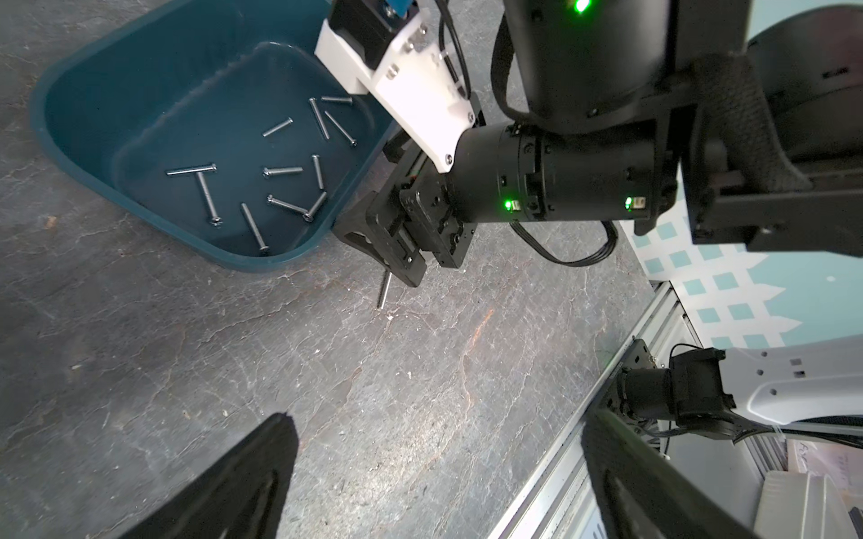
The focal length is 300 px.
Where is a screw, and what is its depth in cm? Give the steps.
Pixel: (202, 180)
Edge pixels: (196, 172), (218, 226)
Span in the image = sqrt((218 - 196)^2 + (226 - 172)^2) = 58 px
Physical span: about 4.5 cm
Distance = focal length * physical span / span in the image = 300 * 4.5 / 58 = 23.3 cm
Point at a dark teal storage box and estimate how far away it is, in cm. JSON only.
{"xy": [169, 96], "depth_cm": 23.6}
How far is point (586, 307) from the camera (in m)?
0.468
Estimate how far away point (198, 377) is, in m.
0.211
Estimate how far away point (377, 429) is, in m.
0.262
